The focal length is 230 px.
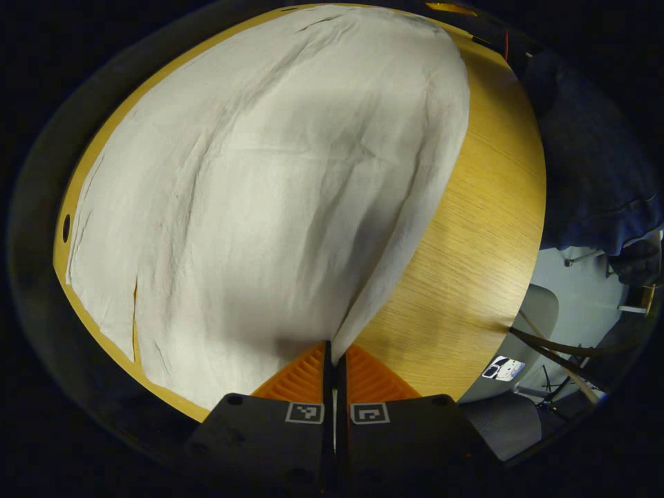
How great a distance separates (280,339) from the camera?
0.134 meters

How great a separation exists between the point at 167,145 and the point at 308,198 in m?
0.149

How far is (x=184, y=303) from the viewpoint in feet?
0.457

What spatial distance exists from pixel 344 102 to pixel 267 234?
113mm

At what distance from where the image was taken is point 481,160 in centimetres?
11.7

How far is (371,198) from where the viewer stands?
123mm

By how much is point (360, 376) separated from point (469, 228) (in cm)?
11.9

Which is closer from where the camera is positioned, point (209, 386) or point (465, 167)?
point (465, 167)

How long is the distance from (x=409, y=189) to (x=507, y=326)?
0.146 m

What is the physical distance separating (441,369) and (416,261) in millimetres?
104

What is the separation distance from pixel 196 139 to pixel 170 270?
0.387 feet

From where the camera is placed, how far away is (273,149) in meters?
0.126

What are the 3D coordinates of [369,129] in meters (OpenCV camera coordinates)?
(0.023, -0.086, 0.120)

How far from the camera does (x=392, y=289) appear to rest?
0.127 metres

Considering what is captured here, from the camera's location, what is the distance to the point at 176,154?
133 millimetres

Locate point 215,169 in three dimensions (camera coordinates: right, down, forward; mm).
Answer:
(-81, -63, 129)

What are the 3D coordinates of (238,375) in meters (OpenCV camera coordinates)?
(-0.076, 0.115, 0.140)

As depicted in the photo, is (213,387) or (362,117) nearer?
(362,117)

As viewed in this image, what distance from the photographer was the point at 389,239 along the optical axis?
124mm

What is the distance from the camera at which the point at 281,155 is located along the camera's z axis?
0.126 m
